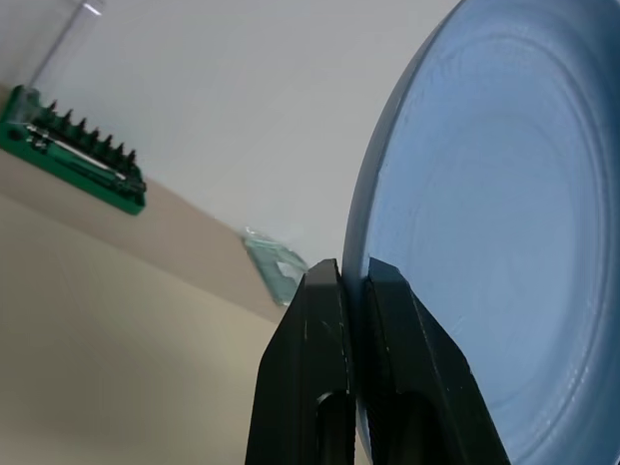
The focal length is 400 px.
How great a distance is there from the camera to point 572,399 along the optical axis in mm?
173

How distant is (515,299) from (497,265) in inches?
0.80

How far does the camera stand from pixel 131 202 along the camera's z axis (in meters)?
0.464

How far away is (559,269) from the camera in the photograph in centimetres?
17.3

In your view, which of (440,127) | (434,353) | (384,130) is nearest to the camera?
(434,353)

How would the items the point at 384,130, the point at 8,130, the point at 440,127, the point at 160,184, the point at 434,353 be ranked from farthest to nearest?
the point at 160,184 → the point at 8,130 → the point at 440,127 → the point at 384,130 → the point at 434,353

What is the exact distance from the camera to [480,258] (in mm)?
138

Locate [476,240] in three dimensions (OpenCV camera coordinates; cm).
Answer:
(5.8, 0.3, 13.7)

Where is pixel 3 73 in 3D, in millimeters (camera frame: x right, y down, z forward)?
(-368, -192, 468)

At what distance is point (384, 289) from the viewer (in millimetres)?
77

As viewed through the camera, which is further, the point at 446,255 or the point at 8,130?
the point at 8,130

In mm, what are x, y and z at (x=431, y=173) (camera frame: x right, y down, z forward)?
(38, -19, 124)

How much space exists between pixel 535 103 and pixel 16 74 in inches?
22.50

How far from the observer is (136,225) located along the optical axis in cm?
46.1

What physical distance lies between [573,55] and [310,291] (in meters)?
0.157

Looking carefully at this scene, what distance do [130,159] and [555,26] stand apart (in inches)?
19.62

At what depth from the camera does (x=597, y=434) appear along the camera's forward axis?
0.556ft

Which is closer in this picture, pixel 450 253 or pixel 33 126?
pixel 450 253

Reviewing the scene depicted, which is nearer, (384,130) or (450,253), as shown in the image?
(384,130)

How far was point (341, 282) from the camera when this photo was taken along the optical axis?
8.4 centimetres

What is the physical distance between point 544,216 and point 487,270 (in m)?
0.045

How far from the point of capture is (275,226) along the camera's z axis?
76.8 centimetres

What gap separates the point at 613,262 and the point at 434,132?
138 mm
